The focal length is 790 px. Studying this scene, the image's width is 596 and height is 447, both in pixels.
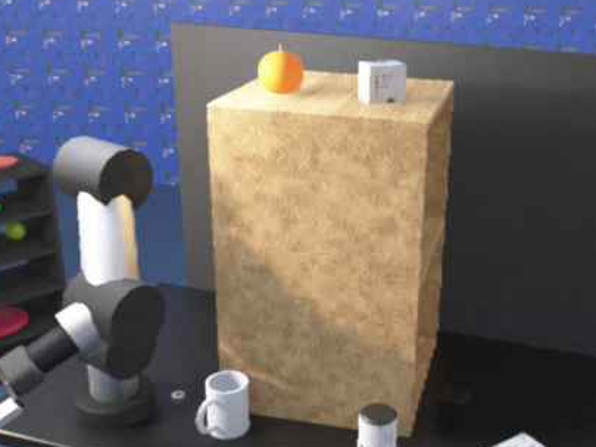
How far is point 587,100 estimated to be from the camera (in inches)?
57.59

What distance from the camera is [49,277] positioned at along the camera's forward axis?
272.4cm

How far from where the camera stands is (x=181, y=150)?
1849 millimetres

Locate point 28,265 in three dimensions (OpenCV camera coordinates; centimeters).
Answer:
(-90.9, 14.4, 281.6)

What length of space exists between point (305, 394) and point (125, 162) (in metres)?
0.463

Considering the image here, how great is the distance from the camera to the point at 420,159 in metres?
1.103

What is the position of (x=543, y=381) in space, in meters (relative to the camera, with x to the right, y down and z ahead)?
(0.448, 0.289, 1.409)

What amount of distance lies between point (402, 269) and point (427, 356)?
368 mm

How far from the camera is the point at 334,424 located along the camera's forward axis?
129.8 cm

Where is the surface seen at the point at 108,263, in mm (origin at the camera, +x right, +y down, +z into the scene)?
(-268, 58, 1166)

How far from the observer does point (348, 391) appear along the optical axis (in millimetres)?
1269

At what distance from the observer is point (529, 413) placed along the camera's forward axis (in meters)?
1.315

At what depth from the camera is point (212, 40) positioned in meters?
1.727

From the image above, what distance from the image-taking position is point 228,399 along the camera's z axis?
1.249m
